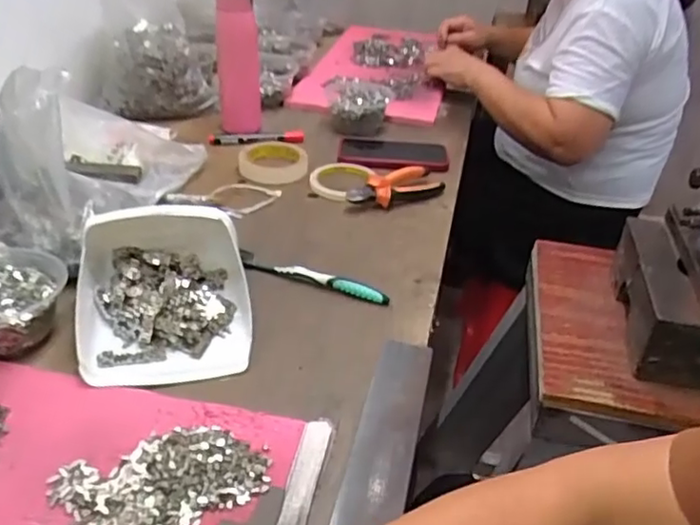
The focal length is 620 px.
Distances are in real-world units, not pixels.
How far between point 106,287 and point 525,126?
2.498ft

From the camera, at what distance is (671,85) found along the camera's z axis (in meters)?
1.08

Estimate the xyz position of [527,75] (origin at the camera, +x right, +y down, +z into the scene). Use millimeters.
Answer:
(330, -347, 1149)

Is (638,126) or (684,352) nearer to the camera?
(684,352)

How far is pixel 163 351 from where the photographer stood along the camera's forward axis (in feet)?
1.86

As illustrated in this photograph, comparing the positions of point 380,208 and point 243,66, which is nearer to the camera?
point 380,208

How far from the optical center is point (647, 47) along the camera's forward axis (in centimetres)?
99.1

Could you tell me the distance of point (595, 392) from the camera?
613 mm

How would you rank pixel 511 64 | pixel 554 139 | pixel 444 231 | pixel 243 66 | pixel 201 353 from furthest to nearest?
pixel 511 64, pixel 243 66, pixel 554 139, pixel 444 231, pixel 201 353

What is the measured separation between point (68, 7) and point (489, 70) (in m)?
0.76

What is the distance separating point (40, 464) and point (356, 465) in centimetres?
23.1

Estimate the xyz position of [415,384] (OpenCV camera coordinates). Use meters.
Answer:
(0.058, 0.109, 0.557)

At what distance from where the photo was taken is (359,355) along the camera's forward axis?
1.932 ft

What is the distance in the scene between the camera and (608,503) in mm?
352

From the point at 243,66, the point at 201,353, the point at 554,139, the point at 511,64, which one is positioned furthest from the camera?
the point at 511,64

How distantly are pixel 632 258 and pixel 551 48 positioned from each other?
532 millimetres

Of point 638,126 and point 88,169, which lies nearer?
point 88,169

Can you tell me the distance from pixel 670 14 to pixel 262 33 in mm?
761

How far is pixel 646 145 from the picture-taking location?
112.9cm

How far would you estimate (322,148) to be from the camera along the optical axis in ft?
3.33

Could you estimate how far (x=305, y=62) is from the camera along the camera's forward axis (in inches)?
47.07

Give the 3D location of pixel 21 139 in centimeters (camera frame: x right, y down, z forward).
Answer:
(-32.1, -12.1, 62.1)

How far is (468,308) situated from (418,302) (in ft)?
3.79
